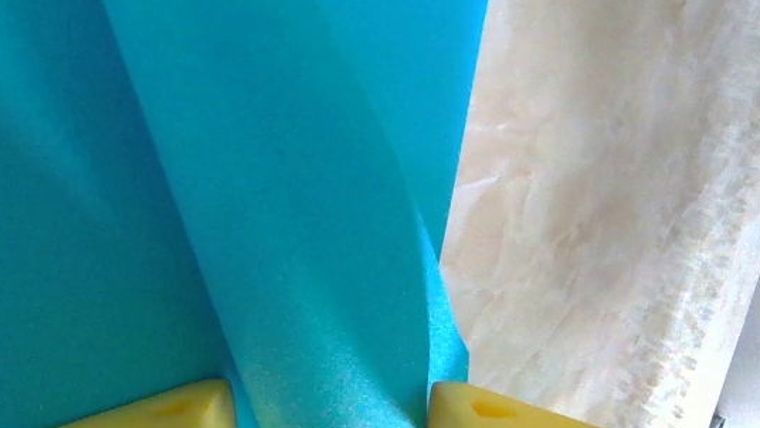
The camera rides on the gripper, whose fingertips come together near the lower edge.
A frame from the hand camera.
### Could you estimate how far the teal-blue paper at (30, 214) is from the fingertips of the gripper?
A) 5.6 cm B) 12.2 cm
A) 5.6 cm

